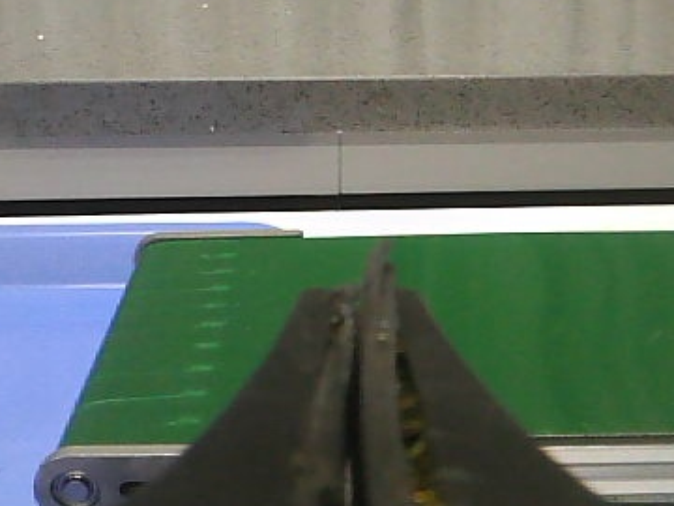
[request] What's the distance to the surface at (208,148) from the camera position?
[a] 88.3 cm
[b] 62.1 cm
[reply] [b]
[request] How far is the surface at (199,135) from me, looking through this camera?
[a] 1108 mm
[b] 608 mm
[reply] [b]
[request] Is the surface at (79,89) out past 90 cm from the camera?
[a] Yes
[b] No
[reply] [b]
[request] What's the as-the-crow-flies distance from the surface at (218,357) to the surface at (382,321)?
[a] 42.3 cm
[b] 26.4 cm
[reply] [b]
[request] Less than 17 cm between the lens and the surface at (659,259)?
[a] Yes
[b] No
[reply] [b]
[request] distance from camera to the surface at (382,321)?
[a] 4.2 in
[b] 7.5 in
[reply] [a]
